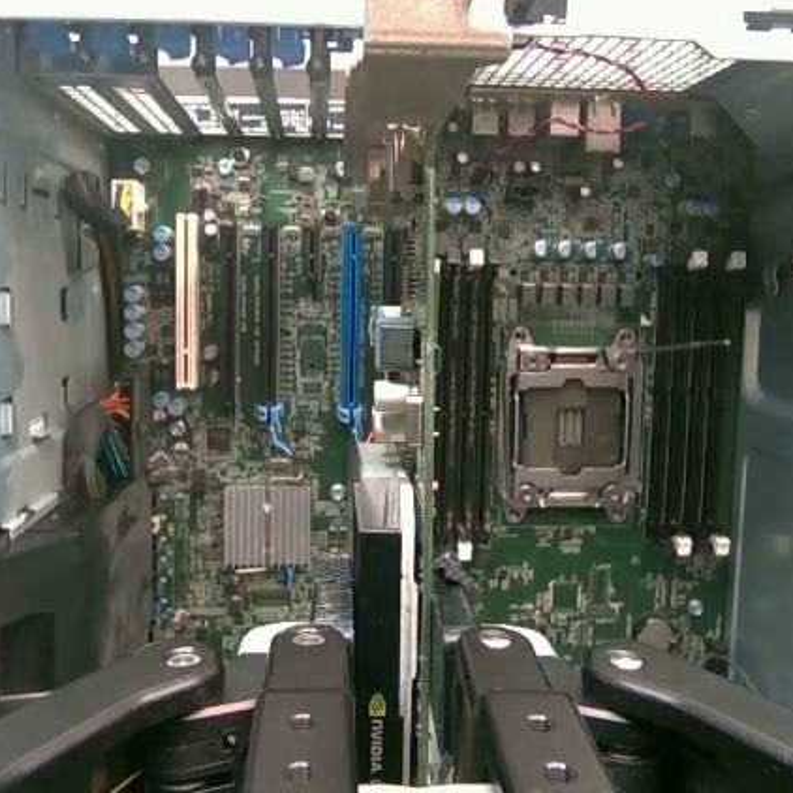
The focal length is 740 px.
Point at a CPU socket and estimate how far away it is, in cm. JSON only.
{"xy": [570, 421], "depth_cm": 38.5}
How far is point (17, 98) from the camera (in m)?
0.261
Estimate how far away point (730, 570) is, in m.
0.395
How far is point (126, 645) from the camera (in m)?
0.326
